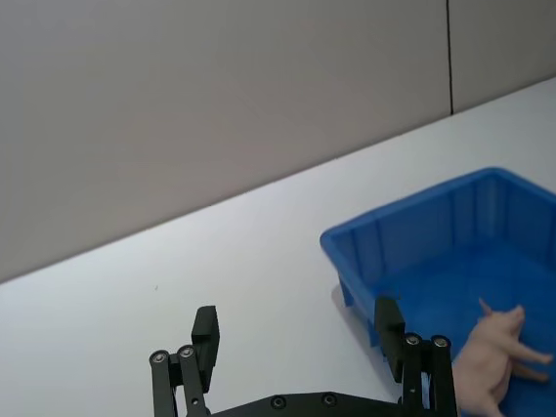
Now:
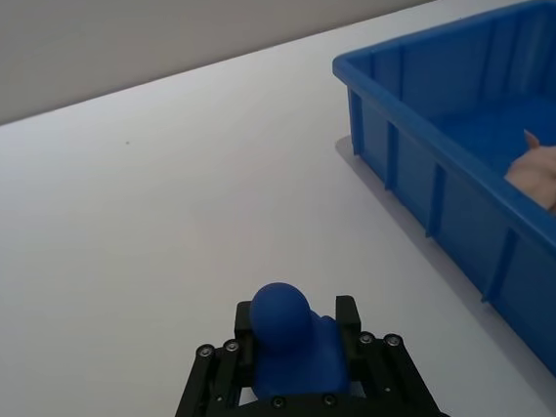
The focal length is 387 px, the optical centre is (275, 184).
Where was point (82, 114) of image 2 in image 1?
[116, 257]
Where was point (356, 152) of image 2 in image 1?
[347, 304]
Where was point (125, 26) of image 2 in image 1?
[152, 176]
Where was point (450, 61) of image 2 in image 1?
[420, 224]
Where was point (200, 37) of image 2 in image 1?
[215, 177]
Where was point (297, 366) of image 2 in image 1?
out of view
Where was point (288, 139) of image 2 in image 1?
[290, 288]
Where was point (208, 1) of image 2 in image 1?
[221, 149]
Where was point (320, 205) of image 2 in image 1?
[316, 362]
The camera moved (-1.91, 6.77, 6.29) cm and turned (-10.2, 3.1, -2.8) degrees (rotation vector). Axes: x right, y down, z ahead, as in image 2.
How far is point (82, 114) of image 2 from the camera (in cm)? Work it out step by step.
Same point in image 1: (116, 257)
Lens distortion: small
With the camera's turn undone = (116, 257) rotated by (10.2, -3.1, 2.8) degrees = (92, 180)
Parallax in y = 180 - 114 = 66 px
Pixels from centre = 180 - 184 = -4 px
Depth = (focal length · move down - pixels from centre · move ahead) / parallax = (387 · 6.77 - (-4) · 6.29) / 66 = (2619.99 - (-25.16)) / 66 = 2645.15 / 66 = 40.1 cm
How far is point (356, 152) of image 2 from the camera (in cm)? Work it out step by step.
Same point in image 1: (347, 304)
Lens distortion: small
With the camera's turn undone = (347, 304) rotated by (10.2, -3.1, 2.8) degrees = (319, 234)
Parallax in y = 234 - 152 = 82 px
Pixels from centre = 234 - 184 = 50 px
Depth = (focal length · move down - pixels from centre · move ahead) / parallax = (387 · 6.77 - 50 · 6.29) / 82 = (2619.99 - 314.5) / 82 = 2305.49 / 82 = 28.1 cm
